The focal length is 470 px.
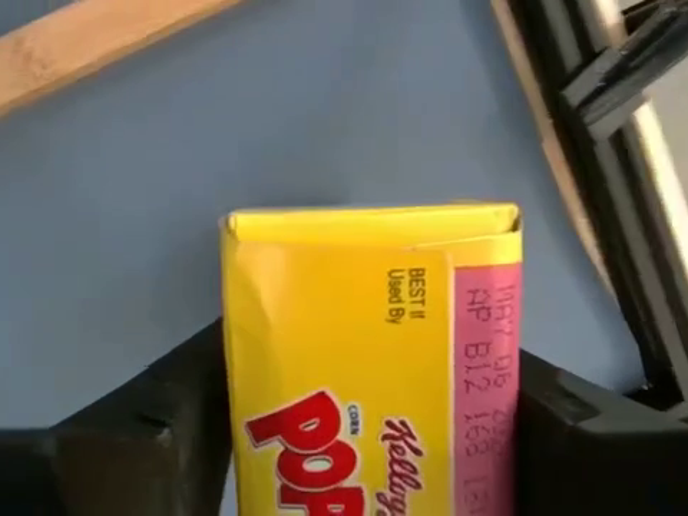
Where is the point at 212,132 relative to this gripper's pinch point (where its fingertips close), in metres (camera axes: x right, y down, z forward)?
(-0.053, -0.068, 0.071)

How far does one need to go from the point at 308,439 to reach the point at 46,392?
170 millimetres

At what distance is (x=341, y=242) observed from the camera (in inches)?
2.39

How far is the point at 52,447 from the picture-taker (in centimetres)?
3.2

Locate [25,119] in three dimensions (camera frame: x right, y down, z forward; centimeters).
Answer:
(-12.1, -5.3, 16.4)

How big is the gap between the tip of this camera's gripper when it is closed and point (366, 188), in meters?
0.101

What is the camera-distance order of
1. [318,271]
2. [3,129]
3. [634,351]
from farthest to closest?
[634,351] → [3,129] → [318,271]

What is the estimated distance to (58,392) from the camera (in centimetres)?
18.2

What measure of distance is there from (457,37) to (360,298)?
0.170 m

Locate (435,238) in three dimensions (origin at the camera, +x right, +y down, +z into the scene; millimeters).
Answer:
(12, -3, 61)

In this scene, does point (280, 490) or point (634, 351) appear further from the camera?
point (634, 351)

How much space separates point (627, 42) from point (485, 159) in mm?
65

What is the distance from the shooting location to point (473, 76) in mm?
199

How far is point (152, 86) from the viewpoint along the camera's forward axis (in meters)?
0.173

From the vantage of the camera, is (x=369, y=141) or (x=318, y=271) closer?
(x=318, y=271)

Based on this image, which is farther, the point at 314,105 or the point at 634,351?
the point at 634,351

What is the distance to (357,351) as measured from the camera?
63 mm

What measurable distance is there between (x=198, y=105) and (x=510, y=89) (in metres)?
0.131

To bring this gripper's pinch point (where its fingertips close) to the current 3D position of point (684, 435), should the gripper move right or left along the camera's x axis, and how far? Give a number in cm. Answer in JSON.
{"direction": "right", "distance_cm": 3.3}

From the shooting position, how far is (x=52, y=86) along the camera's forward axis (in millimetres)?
161

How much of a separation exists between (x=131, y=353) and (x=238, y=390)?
0.146 m

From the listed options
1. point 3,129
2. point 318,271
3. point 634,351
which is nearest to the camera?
point 318,271

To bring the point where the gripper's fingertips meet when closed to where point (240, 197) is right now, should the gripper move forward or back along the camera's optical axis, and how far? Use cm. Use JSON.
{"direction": "forward", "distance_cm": 7.7}

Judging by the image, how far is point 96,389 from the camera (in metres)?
0.185

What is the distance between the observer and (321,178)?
7.63 inches

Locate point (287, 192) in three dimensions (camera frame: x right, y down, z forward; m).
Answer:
(-0.024, -0.027, 0.191)

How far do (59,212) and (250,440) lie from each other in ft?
0.504
